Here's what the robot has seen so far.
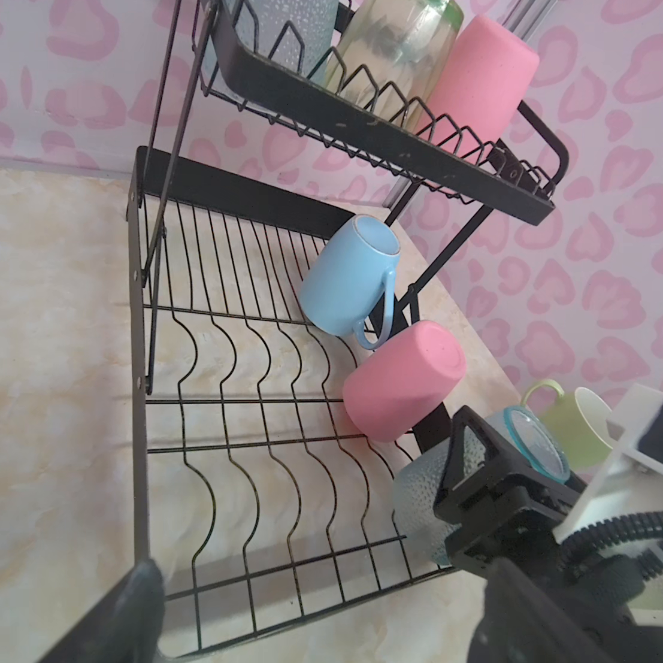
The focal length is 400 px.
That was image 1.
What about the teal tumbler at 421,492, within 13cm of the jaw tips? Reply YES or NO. NO.
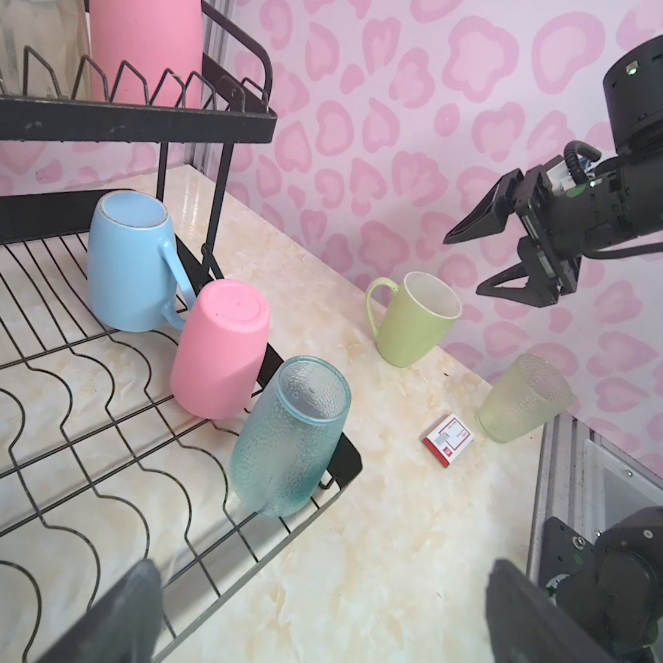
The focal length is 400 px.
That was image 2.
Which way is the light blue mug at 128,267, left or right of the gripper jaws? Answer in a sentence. Measured against the claw, the light blue mug at 128,267 lies left.
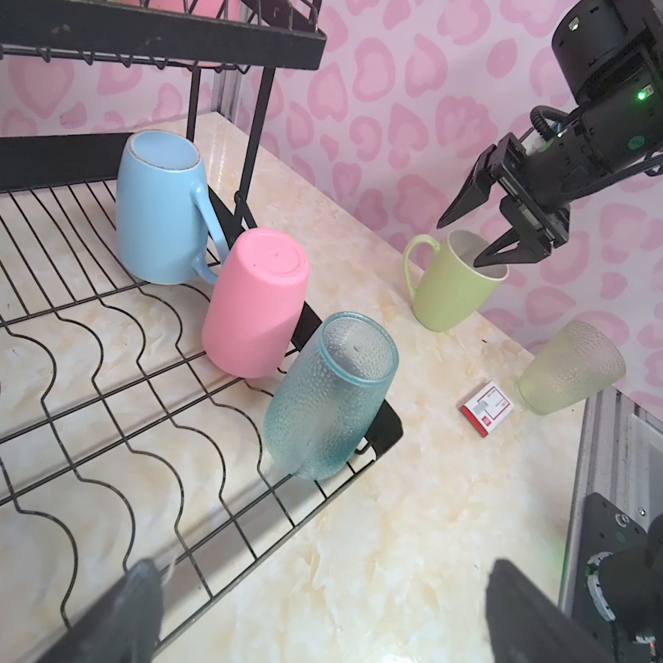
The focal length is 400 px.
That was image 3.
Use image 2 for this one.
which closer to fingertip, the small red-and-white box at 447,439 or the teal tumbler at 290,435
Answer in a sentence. Considering the small red-and-white box at 447,439 and the teal tumbler at 290,435, the one nearest the gripper tips turns out to be the teal tumbler.
